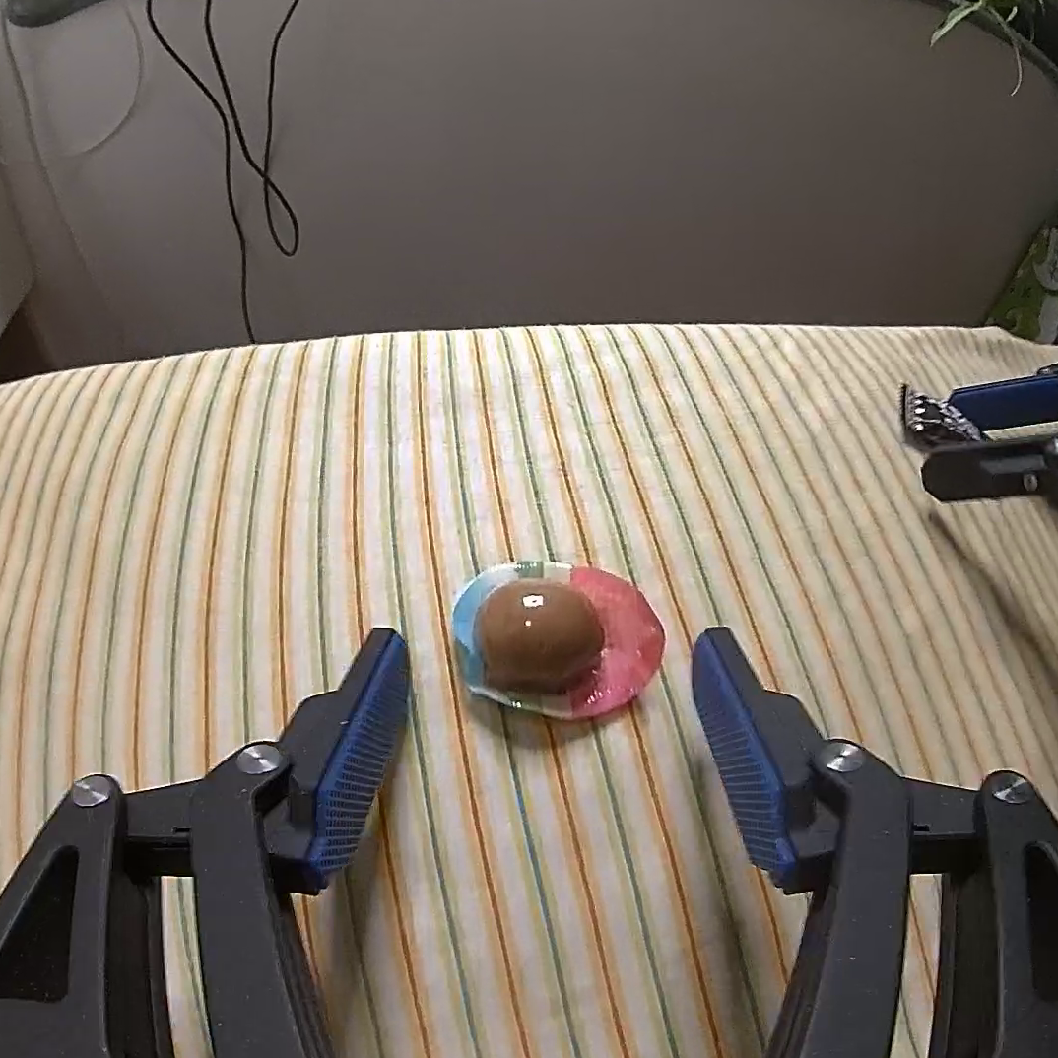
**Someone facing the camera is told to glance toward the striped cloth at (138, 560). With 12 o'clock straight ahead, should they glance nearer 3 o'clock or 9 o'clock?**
3 o'clock

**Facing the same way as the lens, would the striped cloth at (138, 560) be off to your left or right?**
left

